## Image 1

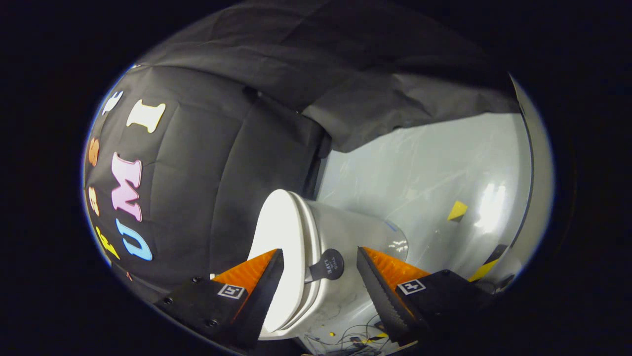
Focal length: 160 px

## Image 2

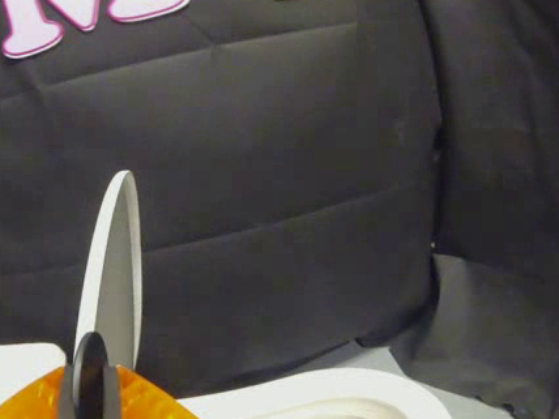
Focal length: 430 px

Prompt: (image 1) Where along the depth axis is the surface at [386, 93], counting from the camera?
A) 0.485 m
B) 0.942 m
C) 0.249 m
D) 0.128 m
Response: A)

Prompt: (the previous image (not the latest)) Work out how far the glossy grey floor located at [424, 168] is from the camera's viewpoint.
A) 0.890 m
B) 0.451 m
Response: B)

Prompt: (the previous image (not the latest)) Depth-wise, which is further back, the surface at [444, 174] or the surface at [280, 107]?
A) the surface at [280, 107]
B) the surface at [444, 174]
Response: A)

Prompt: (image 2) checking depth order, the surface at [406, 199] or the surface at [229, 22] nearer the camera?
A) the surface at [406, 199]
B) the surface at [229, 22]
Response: B)

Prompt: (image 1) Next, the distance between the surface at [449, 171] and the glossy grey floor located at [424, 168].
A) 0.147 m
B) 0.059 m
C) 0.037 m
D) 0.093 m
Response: D)

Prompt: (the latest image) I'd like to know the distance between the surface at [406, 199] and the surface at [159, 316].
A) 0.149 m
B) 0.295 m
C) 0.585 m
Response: C)

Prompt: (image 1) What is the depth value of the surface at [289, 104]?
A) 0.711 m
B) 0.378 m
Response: A)

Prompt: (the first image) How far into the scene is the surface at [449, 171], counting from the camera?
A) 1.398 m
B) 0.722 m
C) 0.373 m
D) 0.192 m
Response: C)

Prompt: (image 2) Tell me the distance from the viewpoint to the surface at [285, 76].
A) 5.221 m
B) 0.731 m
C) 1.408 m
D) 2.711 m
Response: B)

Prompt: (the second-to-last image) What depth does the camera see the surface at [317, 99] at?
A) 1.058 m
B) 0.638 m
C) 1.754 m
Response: B)

